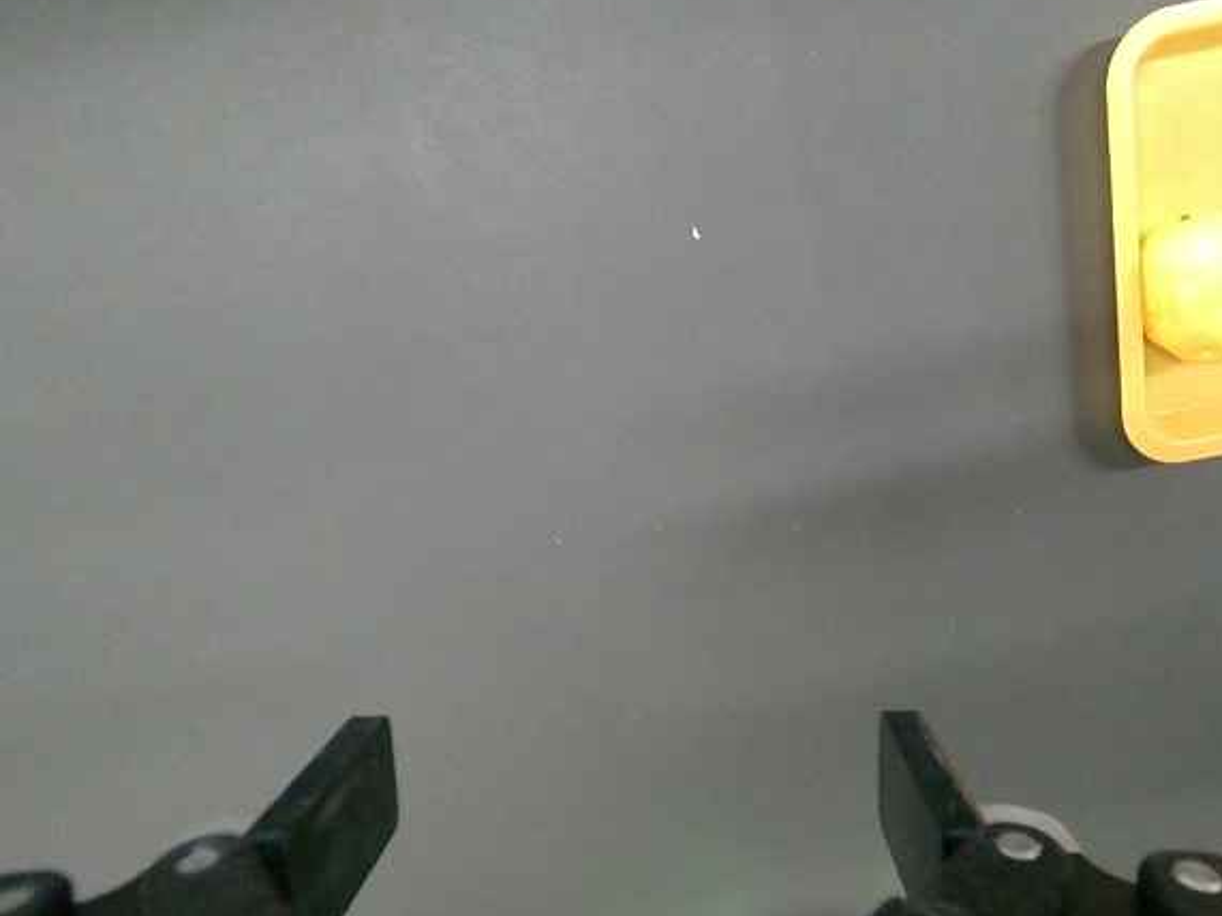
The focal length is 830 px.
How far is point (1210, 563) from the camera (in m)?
0.570
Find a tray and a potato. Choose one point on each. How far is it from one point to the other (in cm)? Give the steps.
Tray: pixel (1135, 317), depth ≈ 49.3 cm
Potato: pixel (1199, 287), depth ≈ 46.4 cm
Offset in the image plane ≈ 2.4 cm
Depth offset = 49.3 - 46.4 = 2.9 cm
Straight-line distance = sqrt(offset in the image plane^2 + depth offset^2) = sqrt(2.4^2 + 2.9^2) = 3.8 cm
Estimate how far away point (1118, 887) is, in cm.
10.5
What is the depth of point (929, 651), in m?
0.587
